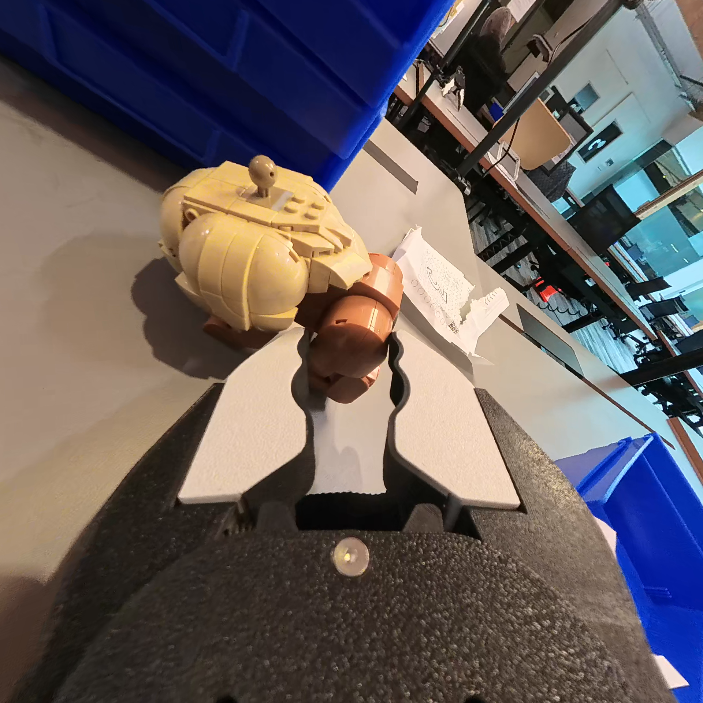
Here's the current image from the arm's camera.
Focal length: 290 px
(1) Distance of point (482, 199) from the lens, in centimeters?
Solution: ~171.9 centimeters
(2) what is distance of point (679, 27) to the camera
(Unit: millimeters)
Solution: ~4579 millimeters
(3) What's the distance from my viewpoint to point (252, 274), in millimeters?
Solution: ~102 millimeters
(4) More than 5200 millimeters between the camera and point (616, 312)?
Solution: no
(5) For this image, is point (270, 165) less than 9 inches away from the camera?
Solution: yes
